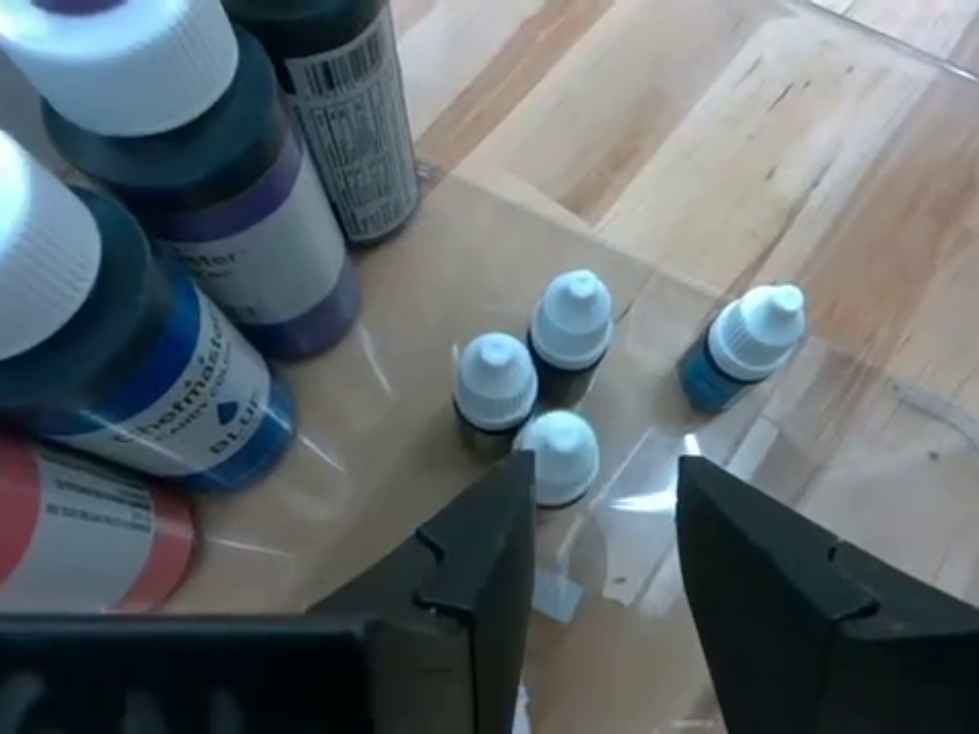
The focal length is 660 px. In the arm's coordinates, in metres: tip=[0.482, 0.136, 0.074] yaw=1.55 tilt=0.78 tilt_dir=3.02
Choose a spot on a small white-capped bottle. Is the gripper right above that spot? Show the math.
Small white-capped bottle: at (559, 437)
Where the gripper would land: (575, 549)
Error right in the picture ≈ -0.008 m
Error up in the picture ≈ 0.014 m
Picture right, in the arm's axes = (cos(yaw), sin(yaw)) = (cos(1.55), sin(1.55)) = (0.021, 1.000)
Picture up, in the arm's axes = (-sin(yaw), cos(yaw)) = (-1.000, 0.021)
Move = error right × picture right + error up × picture up = -0.008 × (0.021, 1.000) + 0.014 × (-1.000, 0.021) = (-0.014, -0.008) m
Goal = tip + move = (0.482, 0.136) + (-0.014, -0.008) = (0.468, 0.128) m
Distance to move = √((-0.014)² + (-0.008)²) = 0.016 m
Lined up (within 0.02 m)? 0.016 < 0.02, so yes
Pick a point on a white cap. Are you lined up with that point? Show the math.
White cap: at (129, 62)
Where the gripper would land: (575, 549)
Error right in the picture ≈ -0.071 m
Error up in the picture ≈ 0.044 m
Picture right, in the arm's axes = (cos(yaw), sin(yaw)) = (cos(1.55), sin(1.55)) = (0.021, 1.000)
Picture up, in the arm's axes = (-sin(yaw), cos(yaw)) = (-1.000, 0.021)
Move = error right × picture right + error up × picture up = -0.071 × (0.021, 1.000) + 0.044 × (-1.000, 0.021) = (-0.045, -0.070) m
Goal = tip + move = (0.482, 0.136) + (-0.045, -0.070) = (0.437, 0.066) m
Distance to move = √((-0.045)² + (-0.070)²) = 0.083 m
Lined up (within 0.02 m)? 0.083 ≥ 0.02, so no
